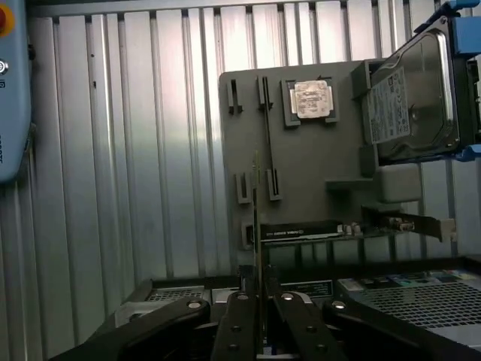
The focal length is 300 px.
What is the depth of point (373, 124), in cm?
32.7
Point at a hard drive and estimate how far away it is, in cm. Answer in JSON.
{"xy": [413, 118], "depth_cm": 25.6}
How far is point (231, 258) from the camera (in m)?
0.359
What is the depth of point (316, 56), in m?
0.365
